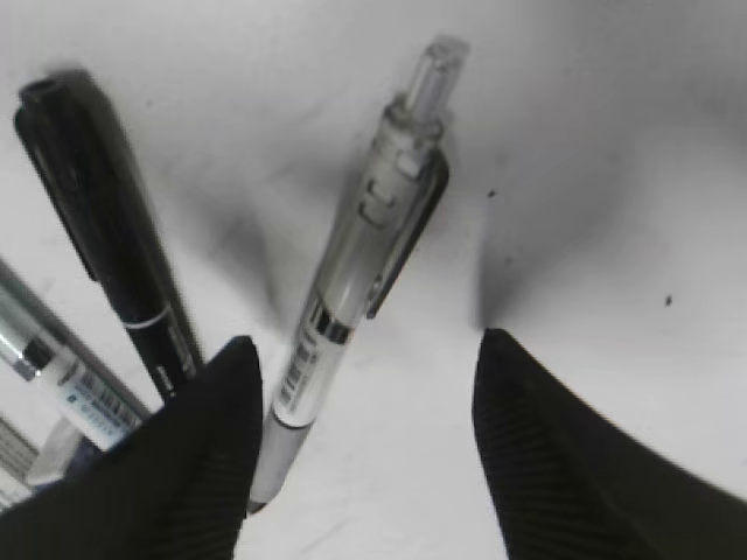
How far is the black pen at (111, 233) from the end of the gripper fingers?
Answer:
Approximately 5.9cm.
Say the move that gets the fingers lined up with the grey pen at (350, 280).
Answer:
Left by 0.4cm, then up by 2.3cm.
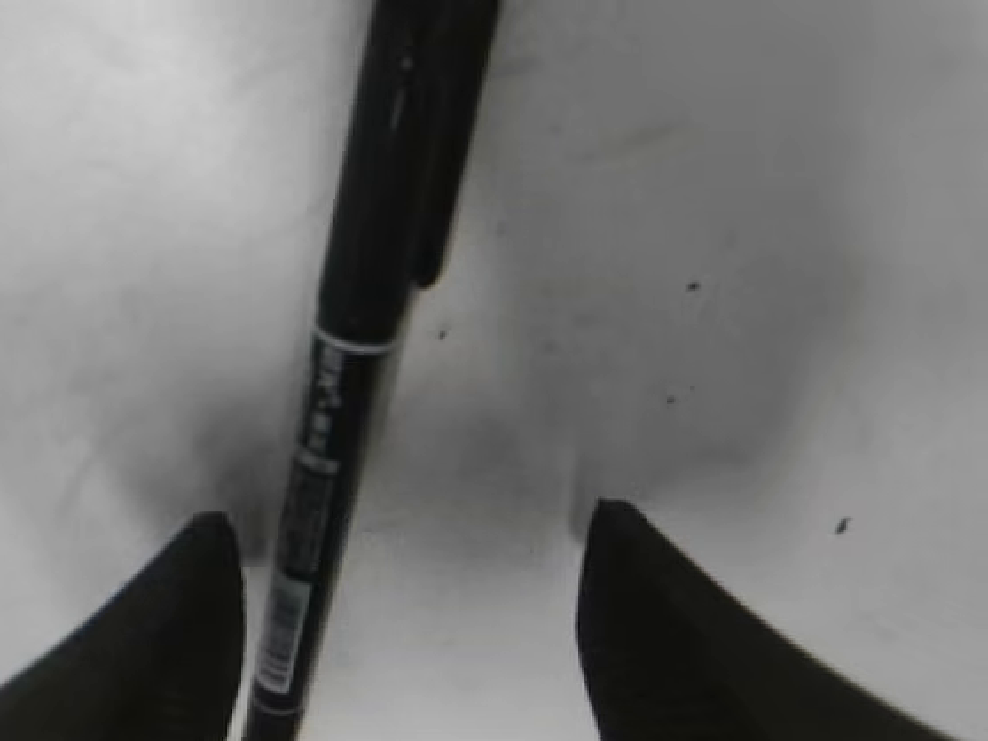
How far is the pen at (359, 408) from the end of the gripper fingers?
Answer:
Approximately 2.7cm.
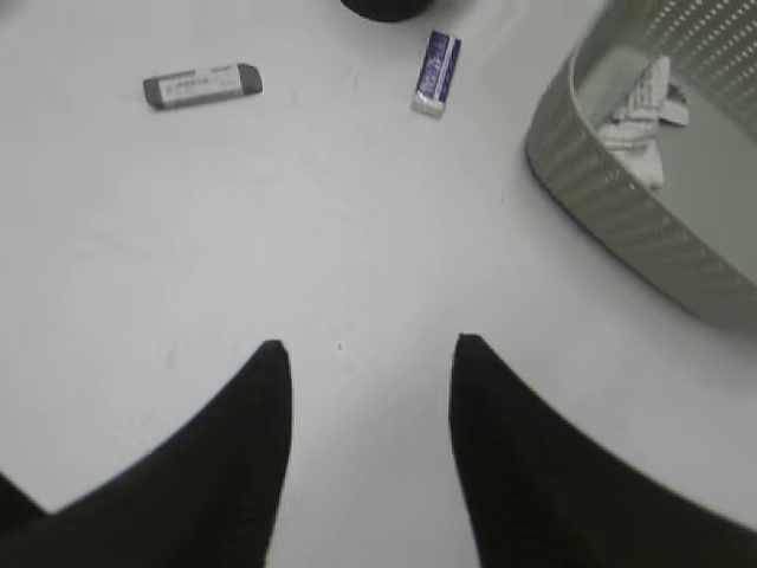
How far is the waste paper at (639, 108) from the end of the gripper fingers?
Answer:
Approximately 29.8cm.
